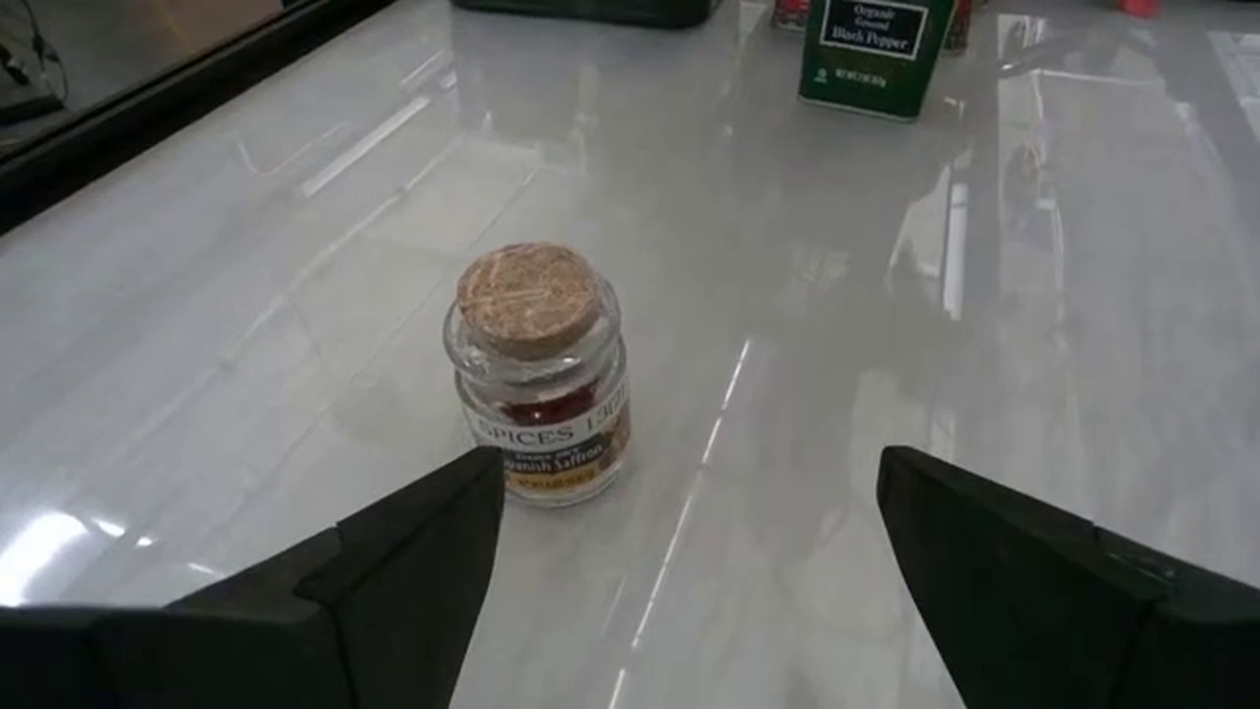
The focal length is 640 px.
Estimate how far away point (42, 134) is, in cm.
28.0
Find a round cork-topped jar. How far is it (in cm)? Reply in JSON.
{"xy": [536, 347], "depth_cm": 12.7}
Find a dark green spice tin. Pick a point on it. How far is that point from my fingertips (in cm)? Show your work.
Where the fingertips would meet: at (694, 472), depth ≈ 11.0 cm
Dark green spice tin: at (873, 38), depth ≈ 27.9 cm
Ahead = object depth - fingertip depth = 27.9 - 11.0 = 16.9 cm
Right of the fingertips ≈ 9.5 cm
Down from the fingertips ≈ -16.1 cm
Straight-line distance = √(ahead² + right² + down²) = √(16.9² + 9.5² + (-16.1)²) = 25.2 cm
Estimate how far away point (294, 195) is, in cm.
27.8
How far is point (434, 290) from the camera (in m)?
0.233
